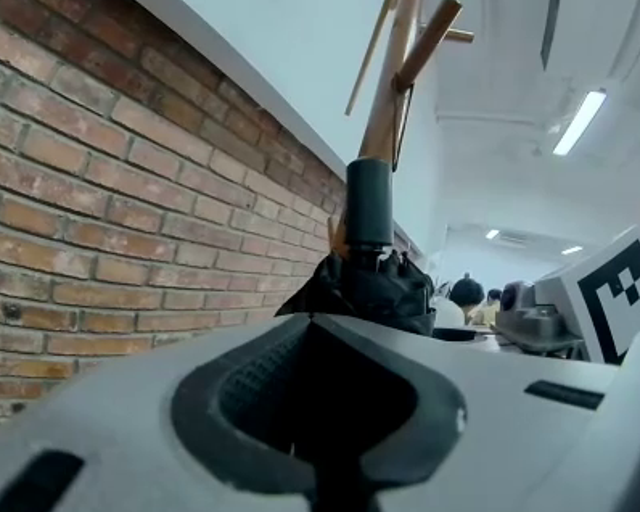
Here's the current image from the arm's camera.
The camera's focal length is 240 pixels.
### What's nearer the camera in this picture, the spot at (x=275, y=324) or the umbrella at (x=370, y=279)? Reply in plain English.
In this photo, of the spot at (x=275, y=324) and the umbrella at (x=370, y=279), the one closer to the camera is the spot at (x=275, y=324).

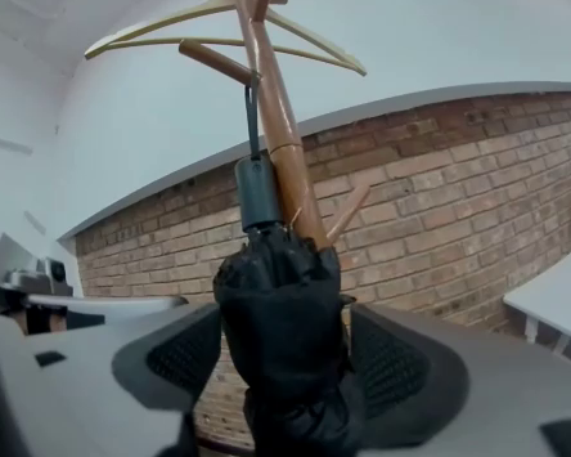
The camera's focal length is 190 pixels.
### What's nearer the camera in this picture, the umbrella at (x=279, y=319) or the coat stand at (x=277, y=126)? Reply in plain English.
In this photo, of the umbrella at (x=279, y=319) and the coat stand at (x=277, y=126), the one closer to the camera is the umbrella.

